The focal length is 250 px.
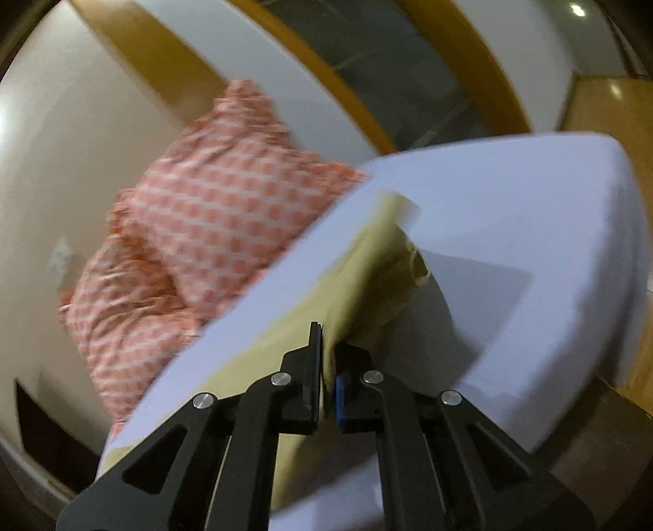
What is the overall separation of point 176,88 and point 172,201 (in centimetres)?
38.8

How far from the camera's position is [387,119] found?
1.010 meters

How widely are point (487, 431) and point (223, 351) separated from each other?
1.144 ft

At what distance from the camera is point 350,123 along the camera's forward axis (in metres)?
0.668

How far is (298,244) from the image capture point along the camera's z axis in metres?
0.439

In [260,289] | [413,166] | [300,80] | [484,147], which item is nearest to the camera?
[484,147]

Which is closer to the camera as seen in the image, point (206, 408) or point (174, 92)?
point (206, 408)

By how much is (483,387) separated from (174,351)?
58.6 cm

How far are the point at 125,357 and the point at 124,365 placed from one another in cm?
2.2

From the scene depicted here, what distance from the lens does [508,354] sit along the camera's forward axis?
0.091m

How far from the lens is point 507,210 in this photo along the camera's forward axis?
151 mm

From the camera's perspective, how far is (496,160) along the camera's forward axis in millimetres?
202

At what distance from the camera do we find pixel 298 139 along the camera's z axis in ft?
2.083

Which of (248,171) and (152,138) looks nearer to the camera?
(248,171)

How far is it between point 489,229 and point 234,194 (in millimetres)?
418

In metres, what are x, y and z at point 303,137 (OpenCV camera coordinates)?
(-0.063, -0.362, 0.638)

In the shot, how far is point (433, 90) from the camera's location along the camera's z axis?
41.67 inches

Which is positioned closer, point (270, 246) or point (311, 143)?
point (270, 246)

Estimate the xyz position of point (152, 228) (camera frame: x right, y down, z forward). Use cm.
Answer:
(-38.4, -8.4, 45.7)

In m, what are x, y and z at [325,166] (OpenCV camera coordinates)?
(-0.001, -0.212, 0.508)

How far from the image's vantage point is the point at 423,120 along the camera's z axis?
1075 mm

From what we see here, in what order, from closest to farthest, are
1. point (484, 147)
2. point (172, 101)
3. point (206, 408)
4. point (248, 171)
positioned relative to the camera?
point (206, 408) < point (484, 147) < point (248, 171) < point (172, 101)

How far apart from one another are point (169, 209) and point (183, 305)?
281 mm
